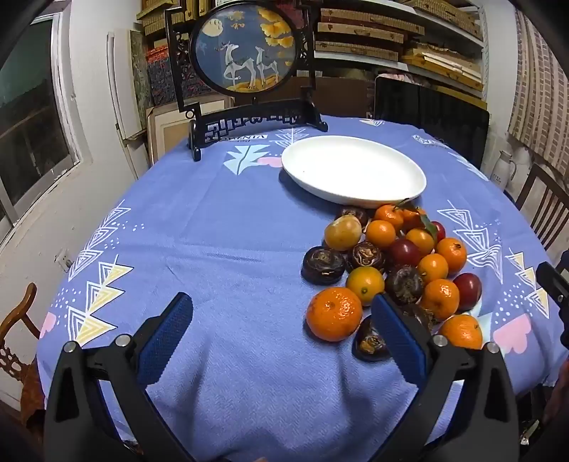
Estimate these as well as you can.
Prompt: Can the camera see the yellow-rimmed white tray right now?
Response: No

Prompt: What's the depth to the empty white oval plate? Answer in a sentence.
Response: The distance from the camera to the empty white oval plate is 38.2 cm.

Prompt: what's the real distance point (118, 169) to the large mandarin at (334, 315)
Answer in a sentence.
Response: The direct distance between point (118, 169) and the large mandarin at (334, 315) works out to 152.1 cm.

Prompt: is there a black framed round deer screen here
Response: Yes

